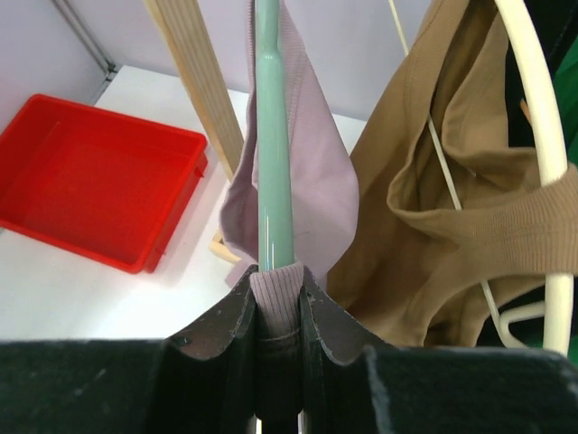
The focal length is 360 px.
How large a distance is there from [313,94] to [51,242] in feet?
2.072

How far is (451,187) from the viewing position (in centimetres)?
26.1

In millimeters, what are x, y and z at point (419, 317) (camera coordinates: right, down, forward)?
(109, 82, 295)

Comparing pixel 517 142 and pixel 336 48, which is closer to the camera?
pixel 517 142

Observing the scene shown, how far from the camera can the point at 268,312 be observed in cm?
10.7

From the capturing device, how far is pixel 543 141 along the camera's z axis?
0.535ft

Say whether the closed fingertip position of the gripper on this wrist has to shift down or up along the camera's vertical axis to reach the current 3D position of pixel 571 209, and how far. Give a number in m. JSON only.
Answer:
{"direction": "up", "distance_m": 0.025}

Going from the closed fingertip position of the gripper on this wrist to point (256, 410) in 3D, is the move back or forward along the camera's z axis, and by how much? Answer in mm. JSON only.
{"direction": "back", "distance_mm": 50}

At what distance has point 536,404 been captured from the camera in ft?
0.098

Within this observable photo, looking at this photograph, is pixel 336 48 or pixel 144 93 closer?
pixel 336 48

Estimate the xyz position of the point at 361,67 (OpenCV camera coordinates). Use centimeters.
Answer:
(13.4, -28.2, 65.1)

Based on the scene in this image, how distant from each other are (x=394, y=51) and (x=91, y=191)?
2.142ft

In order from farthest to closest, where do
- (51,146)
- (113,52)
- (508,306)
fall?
(113,52), (51,146), (508,306)

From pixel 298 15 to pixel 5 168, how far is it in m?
0.682

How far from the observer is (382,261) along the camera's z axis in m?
0.388

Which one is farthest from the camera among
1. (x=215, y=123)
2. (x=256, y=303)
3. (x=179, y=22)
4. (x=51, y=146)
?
(x=51, y=146)

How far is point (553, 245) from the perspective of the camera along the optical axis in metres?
0.162

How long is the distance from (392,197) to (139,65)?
2.751ft

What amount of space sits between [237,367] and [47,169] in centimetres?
89.9

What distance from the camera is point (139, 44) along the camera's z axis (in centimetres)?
81.9

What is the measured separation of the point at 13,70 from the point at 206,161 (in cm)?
44.4

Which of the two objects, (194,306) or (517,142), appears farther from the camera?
(194,306)

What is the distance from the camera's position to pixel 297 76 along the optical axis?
0.169m

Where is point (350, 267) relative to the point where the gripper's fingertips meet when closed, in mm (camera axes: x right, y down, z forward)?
(79, 37, 283)

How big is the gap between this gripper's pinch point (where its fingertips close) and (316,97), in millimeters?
91

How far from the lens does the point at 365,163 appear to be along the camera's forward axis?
13.55 inches

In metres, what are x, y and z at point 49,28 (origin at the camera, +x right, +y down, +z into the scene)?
(-0.524, -0.419, 0.765)
